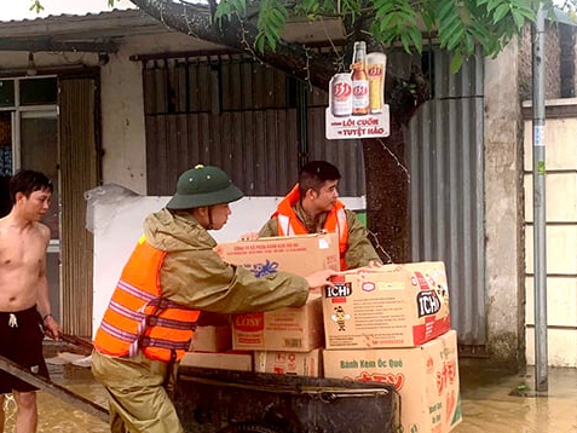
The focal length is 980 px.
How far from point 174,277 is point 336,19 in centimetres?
506

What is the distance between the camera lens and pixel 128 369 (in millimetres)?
4292

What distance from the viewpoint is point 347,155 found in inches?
359

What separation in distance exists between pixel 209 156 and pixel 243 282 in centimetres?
559

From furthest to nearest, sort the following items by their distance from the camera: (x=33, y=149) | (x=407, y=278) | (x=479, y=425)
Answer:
(x=33, y=149)
(x=479, y=425)
(x=407, y=278)

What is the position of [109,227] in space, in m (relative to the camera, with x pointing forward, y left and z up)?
(8.97, 1.61, -0.11)

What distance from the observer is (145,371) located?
431 cm

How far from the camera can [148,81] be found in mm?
9954

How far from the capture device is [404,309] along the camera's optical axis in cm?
432

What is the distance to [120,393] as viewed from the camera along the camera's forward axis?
4270 mm

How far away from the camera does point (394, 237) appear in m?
7.16

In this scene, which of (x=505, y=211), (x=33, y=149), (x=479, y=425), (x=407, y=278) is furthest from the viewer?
(x=33, y=149)

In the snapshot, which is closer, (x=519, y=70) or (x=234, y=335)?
(x=234, y=335)

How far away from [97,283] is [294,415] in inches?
192

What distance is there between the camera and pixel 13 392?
6.01 meters

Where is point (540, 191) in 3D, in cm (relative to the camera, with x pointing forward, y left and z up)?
(761, -199, 20)

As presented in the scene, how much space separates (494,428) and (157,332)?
120 inches

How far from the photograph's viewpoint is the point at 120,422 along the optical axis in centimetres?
452

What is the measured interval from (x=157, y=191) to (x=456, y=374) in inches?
224

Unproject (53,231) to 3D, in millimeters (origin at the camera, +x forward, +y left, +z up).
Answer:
(10529, 2463, -167)

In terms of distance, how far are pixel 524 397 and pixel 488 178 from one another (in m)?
2.19

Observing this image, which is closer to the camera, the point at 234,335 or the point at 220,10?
the point at 234,335
